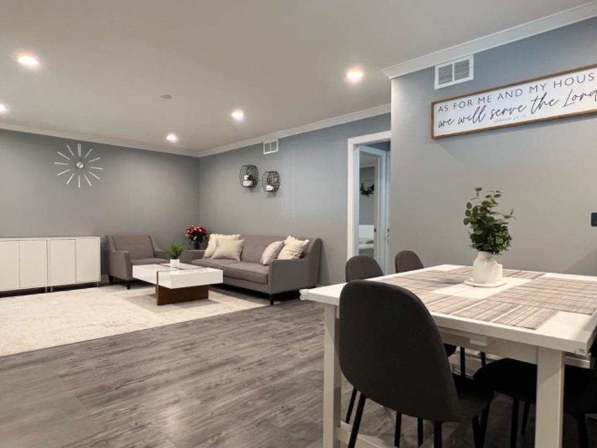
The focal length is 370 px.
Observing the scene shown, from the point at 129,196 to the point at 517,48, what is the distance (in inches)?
234

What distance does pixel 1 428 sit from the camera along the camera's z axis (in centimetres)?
182

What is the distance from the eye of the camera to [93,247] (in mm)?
5746

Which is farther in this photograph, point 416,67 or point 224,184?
point 224,184

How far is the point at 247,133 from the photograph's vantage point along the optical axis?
5911 millimetres

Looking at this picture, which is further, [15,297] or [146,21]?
[15,297]

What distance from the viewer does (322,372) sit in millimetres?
2615

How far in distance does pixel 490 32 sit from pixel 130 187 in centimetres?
579

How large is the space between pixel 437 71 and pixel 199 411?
312 cm

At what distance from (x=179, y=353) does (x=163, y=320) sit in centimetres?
105

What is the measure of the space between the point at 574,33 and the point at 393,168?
1.51 metres

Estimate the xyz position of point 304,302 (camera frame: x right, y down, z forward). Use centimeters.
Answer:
(7, 103, 477)

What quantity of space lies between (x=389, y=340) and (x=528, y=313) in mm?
506

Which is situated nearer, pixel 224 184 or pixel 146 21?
pixel 146 21

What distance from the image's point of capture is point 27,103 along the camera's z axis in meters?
4.35

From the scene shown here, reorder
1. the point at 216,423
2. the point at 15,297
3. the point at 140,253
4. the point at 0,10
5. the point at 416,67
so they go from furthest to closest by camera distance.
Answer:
1. the point at 140,253
2. the point at 15,297
3. the point at 416,67
4. the point at 0,10
5. the point at 216,423

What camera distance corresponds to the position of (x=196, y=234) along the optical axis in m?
6.64

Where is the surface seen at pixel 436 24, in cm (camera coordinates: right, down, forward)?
(97, -140, 268)

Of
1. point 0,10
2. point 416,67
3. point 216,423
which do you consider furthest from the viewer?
point 416,67

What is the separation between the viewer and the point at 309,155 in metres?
5.44

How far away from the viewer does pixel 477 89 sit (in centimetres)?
296

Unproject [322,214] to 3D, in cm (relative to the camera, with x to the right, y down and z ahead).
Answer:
(32, -12, 526)

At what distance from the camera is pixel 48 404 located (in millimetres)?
2063
